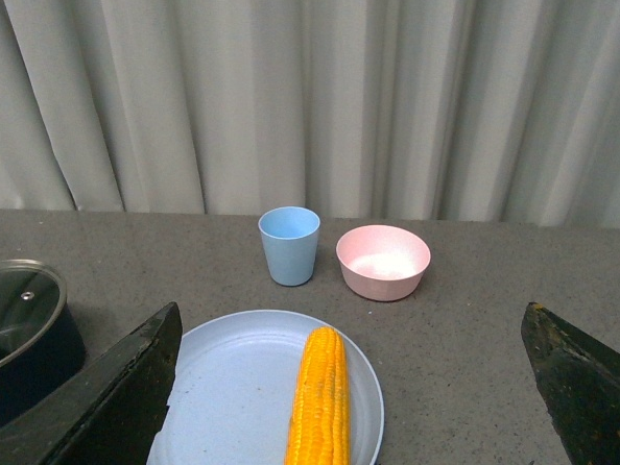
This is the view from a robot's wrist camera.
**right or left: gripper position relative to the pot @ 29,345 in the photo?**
right

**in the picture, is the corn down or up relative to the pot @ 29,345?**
down

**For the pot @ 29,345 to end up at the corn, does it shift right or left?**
right

